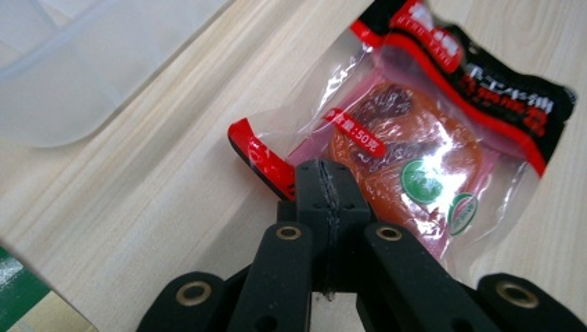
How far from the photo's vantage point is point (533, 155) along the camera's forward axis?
132mm

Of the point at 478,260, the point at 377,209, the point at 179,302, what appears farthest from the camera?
the point at 478,260

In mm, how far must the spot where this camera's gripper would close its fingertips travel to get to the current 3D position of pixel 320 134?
19

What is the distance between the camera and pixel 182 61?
14.9cm

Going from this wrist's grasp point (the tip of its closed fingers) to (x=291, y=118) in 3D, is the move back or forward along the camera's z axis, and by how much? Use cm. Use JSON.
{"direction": "forward", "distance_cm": 3.0}

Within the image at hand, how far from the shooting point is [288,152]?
12.0 centimetres

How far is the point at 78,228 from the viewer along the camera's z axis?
0.373 ft

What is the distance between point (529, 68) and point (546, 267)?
4.54 inches

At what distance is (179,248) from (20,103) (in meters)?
0.07

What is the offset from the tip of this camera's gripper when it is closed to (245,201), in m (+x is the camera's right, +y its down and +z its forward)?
(-0.030, 0.007, 0.012)

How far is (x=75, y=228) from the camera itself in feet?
0.37

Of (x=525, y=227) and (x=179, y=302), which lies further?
(x=525, y=227)

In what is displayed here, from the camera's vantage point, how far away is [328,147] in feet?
0.36

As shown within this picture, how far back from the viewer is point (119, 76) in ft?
0.39

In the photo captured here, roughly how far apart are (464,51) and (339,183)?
106mm

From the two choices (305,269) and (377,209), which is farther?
(377,209)

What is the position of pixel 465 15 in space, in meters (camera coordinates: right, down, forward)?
(0.108, -0.094, 0.187)

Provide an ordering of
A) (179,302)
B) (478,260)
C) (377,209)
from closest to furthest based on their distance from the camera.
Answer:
1. (179,302)
2. (377,209)
3. (478,260)

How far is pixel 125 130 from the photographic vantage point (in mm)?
131

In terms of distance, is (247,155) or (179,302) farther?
(247,155)

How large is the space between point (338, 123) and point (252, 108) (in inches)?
1.91

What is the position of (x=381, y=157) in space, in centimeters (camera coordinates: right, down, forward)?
(3.0, -0.3, 10.4)

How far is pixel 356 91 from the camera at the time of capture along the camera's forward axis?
128 millimetres

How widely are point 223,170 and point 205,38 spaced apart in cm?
7.5

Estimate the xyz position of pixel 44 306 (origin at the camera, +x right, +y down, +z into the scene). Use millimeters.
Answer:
(-85, 48, 102)

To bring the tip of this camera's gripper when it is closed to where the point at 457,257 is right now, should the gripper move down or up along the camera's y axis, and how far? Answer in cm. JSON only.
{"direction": "down", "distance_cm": 3.2}

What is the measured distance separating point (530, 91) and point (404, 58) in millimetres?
59
